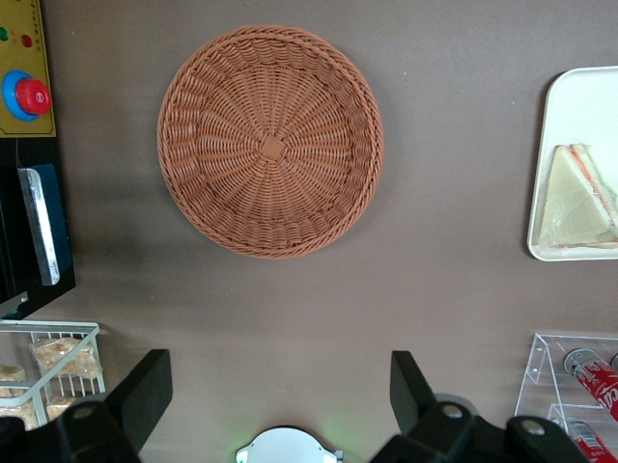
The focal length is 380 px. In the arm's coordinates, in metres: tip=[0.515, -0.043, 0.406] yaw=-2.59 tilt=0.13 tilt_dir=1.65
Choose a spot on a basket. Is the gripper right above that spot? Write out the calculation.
Basket: pixel (271, 137)
Going straight down, the gripper lands at: (317, 197)
Gap right in the picture ~ -0.063 m
Gap up in the picture ~ 0.083 m
Picture right, in the arm's axes = (cos(yaw), sin(yaw)) = (cos(-2.59), sin(-2.59)) = (-0.852, -0.524)
Picture up, in the arm's axes = (-sin(yaw), cos(yaw)) = (0.524, -0.852)
Move = gap right * picture right + gap up * picture up = -0.063 * (-0.852, -0.524) + 0.083 * (0.524, -0.852) = (0.097, -0.038) m
Goal = tip + move = (0.515, -0.043) + (0.097, -0.038) = (0.612, -0.081) m
Length of the move = sqrt(0.097**2 + (-0.038)**2) = 0.104 m
Lined up (within 0.02 m)? 0.104 >= 0.02, so no
